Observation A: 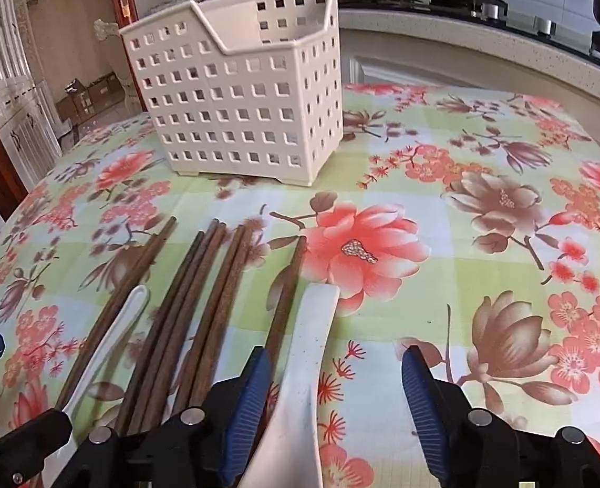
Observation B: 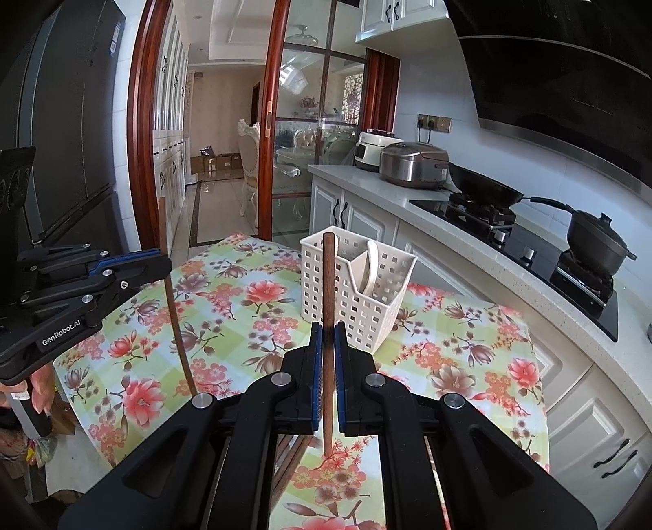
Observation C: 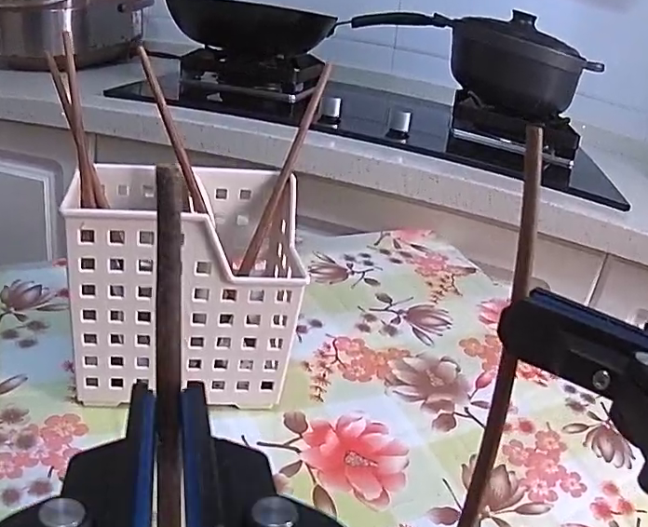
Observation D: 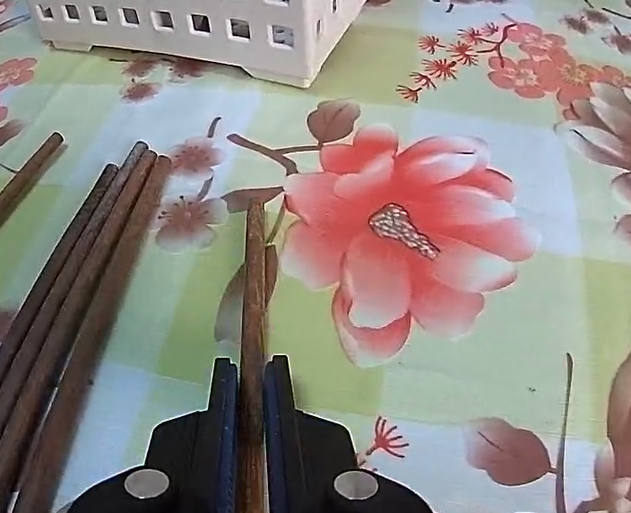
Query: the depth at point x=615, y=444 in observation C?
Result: roughly 42.7 cm
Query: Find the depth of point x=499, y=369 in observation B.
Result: roughly 34.1 cm
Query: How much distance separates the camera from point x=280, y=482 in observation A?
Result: roughly 9.8 cm
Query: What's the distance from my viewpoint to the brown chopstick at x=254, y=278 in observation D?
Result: roughly 14.8 cm
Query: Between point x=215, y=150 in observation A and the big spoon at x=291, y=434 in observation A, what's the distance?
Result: roughly 21.0 cm
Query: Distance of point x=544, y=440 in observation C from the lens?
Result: roughly 41.8 cm
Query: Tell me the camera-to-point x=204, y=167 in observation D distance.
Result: roughly 17.9 cm
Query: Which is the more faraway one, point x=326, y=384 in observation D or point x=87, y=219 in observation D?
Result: point x=87, y=219 in observation D
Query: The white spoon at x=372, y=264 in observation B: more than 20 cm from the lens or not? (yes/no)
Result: yes
